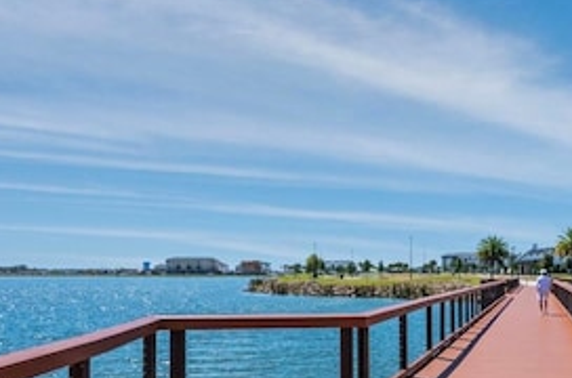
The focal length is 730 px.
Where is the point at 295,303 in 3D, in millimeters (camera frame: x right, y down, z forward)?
(1270, 11472, 73696)

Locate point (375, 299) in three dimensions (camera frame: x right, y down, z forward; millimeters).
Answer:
(9260, 11283, 73589)

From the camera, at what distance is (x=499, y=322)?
52.7 feet

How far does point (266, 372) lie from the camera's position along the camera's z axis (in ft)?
58.5

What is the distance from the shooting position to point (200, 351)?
23.2 meters

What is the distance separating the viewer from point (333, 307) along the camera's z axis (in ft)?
196

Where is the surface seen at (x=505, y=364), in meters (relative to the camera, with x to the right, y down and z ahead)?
(2.96, 2.38, 9.42)

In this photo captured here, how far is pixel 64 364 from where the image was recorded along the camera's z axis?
13.8ft

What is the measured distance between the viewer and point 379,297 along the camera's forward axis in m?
75.6

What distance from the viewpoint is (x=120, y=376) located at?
58.8 feet

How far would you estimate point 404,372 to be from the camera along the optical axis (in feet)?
27.0

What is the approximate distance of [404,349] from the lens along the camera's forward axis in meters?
8.44
